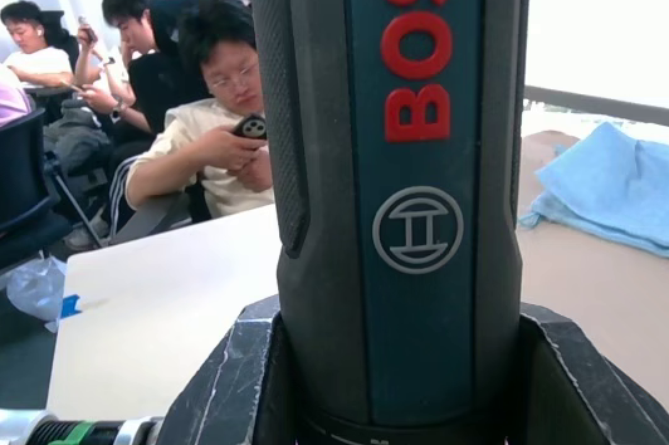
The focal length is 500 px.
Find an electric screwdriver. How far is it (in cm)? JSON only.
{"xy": [391, 53], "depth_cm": 5.8}
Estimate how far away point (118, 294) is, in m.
0.52
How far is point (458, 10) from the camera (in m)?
0.06
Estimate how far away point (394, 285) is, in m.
0.07
